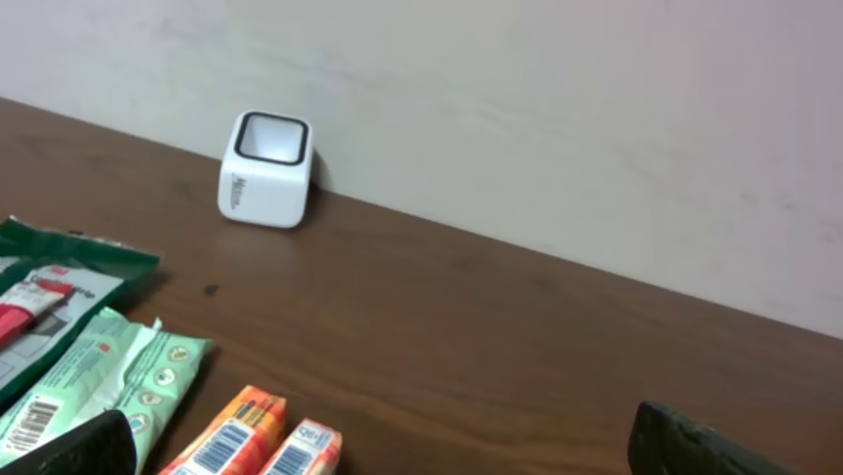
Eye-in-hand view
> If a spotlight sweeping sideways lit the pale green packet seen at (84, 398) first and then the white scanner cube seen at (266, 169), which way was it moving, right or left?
right
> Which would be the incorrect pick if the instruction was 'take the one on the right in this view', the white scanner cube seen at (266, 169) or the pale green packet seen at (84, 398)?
the pale green packet
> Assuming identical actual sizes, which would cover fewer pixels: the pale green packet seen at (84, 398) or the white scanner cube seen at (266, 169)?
the white scanner cube
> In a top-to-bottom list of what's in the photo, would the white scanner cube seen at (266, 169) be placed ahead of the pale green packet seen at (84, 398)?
yes
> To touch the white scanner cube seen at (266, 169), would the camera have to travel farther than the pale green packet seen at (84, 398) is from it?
yes
